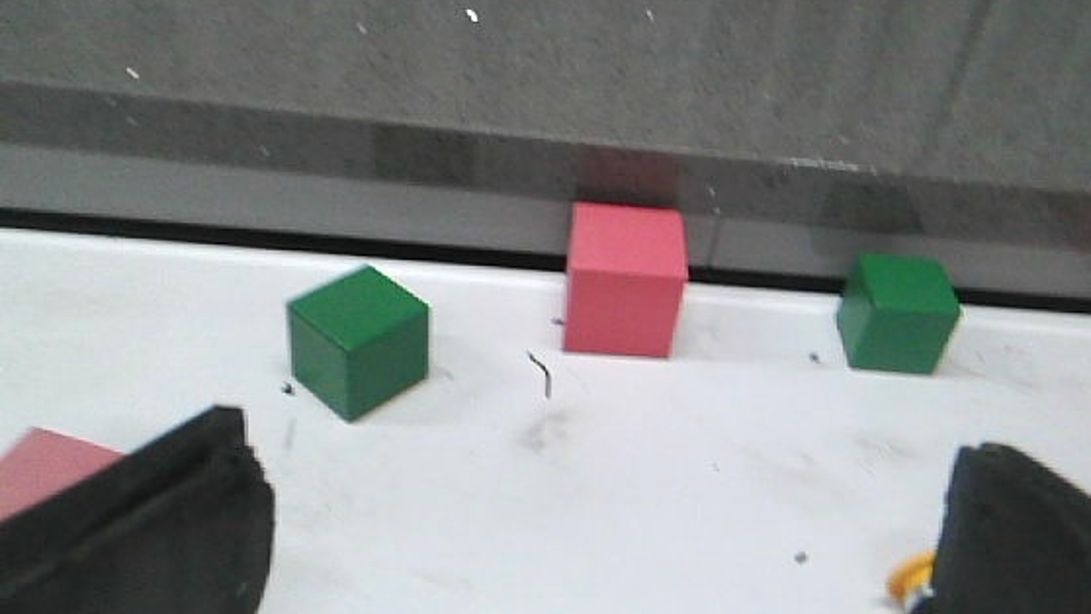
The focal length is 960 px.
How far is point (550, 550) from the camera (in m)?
0.415
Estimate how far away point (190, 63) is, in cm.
52.1
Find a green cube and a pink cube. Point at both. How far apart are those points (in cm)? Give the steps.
Green cube: pixel (358, 331), depth ≈ 43.8 cm
Pink cube: pixel (628, 249), depth ≈ 49.4 cm
Gap across the image ≈ 12.9 cm
Depth gap = 49.4 - 43.8 = 5.6 cm
Straight-line distance = sqrt(gap across the image^2 + depth gap^2) = sqrt(12.9^2 + 5.6^2) = 14.1 cm
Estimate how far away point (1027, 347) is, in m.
0.568
